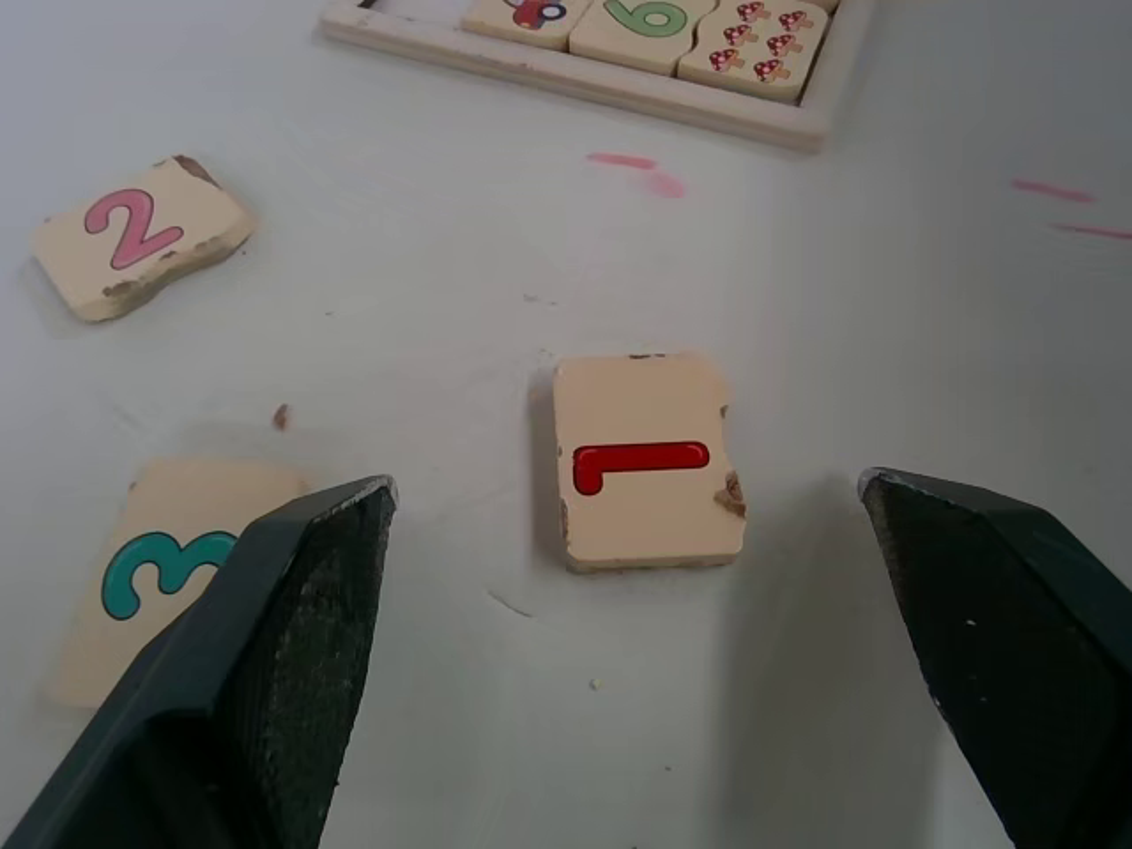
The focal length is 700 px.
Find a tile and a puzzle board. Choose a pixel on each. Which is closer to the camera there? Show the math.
Tile: at (650, 494), depth ≈ 10.2 cm
Puzzle board: at (421, 30), depth ≈ 16.6 cm
Comparison: 10.2 < 16.6
Closer: tile
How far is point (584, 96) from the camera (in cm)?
15.7
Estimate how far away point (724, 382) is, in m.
0.12
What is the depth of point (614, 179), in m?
0.14
